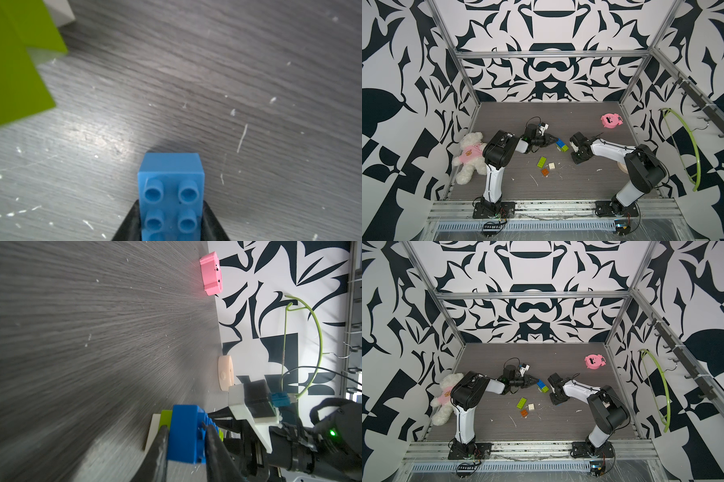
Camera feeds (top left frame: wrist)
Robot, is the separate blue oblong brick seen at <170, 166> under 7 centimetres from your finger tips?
yep
